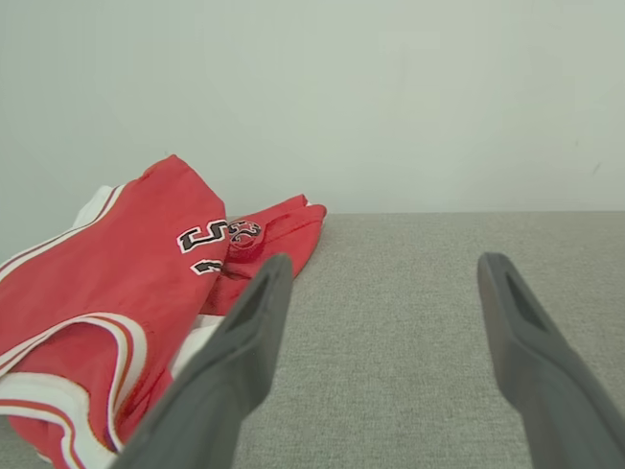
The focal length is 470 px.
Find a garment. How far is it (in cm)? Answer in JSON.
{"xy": [57, 347], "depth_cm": 24.9}
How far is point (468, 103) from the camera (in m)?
0.604
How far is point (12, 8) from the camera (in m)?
0.567
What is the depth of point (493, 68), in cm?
58.7
